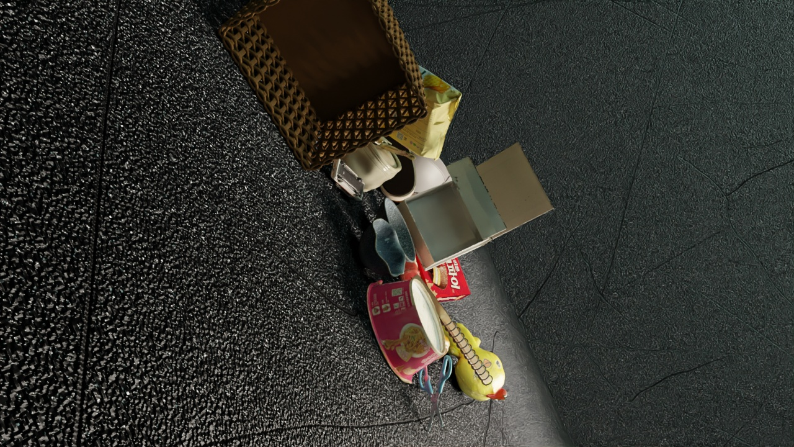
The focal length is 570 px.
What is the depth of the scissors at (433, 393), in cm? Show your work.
Edge pixels: (443, 357), (432, 423)
Actual size parallel to the image plane ≈ 11.3 cm
Apparent size = √((443 - 432)² + (423 - 357)²) = 67 px
Depth = focal length × actual size / apparent size = 570 × 11.3 / 67 = 96.1 cm
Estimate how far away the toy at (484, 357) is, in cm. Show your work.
Edge pixels: (460, 323), (479, 401)
Actual size parallel to the image plane ≈ 18.4 cm
Apparent size = √((479 - 460)² + (401 - 323)²) = 80 px
Depth = focal length × actual size / apparent size = 570 × 18.4 / 80 = 131.1 cm
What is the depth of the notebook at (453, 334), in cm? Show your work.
Edge pixels: (414, 272), (489, 384)
Actual size parallel to the image plane ≈ 27.3 cm
Apparent size = √((489 - 414)² + (384 - 272)²) = 135 px
Depth = focal length × actual size / apparent size = 570 × 27.3 / 135 = 115.3 cm
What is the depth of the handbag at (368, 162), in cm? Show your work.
Edge pixels: (341, 189), (407, 151)
Actual size parallel to the image plane ≈ 16.2 cm
Apparent size = √((407 - 341)² + (189 - 151)²) = 76 px
Depth = focal length × actual size / apparent size = 570 × 16.2 / 76 = 121.5 cm
